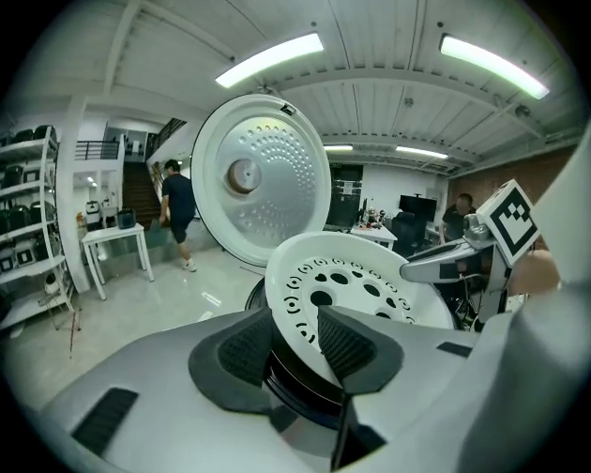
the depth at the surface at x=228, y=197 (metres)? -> Approx. 0.155m
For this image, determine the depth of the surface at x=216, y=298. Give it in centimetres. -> Approx. 141.5cm
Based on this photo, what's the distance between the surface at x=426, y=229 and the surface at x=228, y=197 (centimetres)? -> Approx. 537.3cm
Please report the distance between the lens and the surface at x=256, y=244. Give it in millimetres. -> Approx. 192mm
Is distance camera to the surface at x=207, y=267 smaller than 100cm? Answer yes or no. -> No
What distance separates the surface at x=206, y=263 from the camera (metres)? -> Approx. 2.158m
